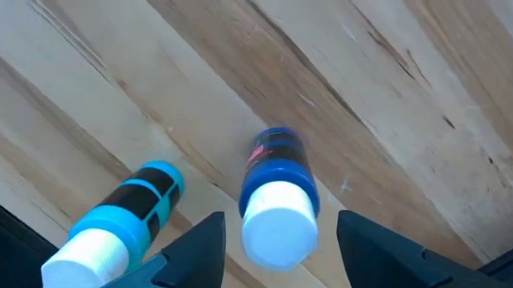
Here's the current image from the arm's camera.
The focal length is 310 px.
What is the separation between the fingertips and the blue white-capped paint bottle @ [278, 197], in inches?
approx 0.4 in
